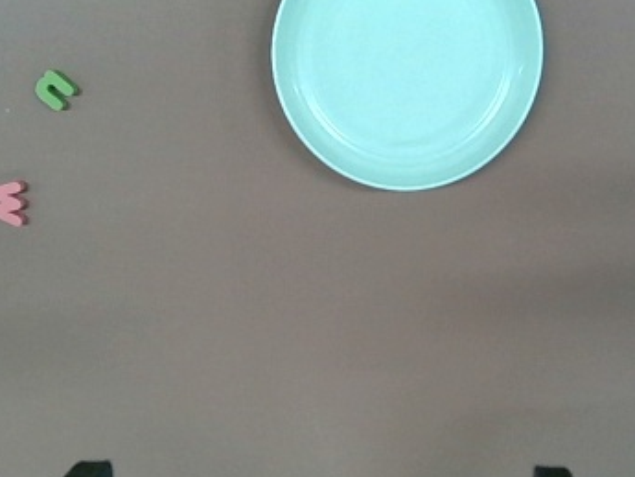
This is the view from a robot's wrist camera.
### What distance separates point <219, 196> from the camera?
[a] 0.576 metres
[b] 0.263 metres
[a] 0.576 metres

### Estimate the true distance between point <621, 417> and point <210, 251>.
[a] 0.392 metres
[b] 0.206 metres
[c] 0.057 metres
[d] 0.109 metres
[a] 0.392 metres

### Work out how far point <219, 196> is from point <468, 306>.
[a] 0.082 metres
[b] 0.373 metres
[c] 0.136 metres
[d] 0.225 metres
[d] 0.225 metres

